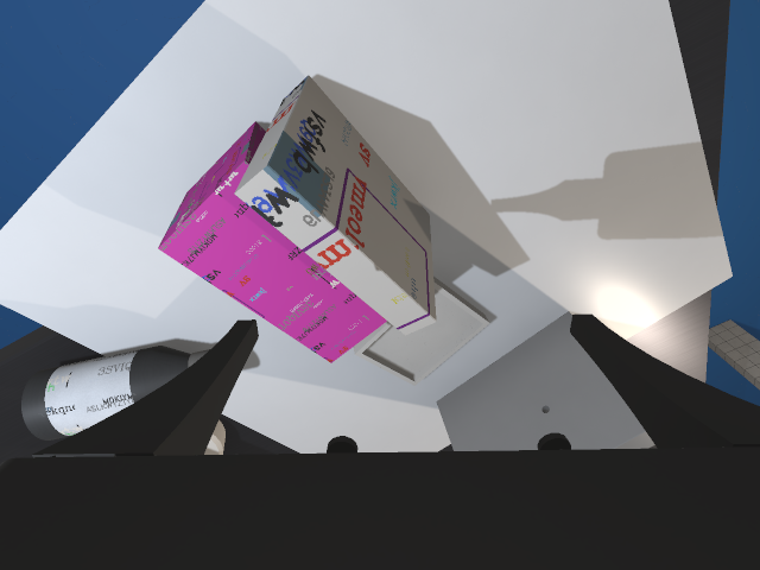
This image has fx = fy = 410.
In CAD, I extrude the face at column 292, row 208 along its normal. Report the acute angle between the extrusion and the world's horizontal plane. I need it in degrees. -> about 74°
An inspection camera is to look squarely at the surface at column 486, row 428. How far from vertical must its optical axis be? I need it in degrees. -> about 90°
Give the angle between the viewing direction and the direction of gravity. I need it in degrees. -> about 37°
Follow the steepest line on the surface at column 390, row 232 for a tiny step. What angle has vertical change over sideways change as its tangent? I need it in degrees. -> about 74°
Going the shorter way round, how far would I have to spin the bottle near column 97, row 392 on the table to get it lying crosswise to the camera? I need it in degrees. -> about 7°
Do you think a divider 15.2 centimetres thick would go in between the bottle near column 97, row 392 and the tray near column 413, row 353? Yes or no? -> no
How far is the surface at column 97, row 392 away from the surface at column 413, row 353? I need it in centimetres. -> about 23.6 centimetres
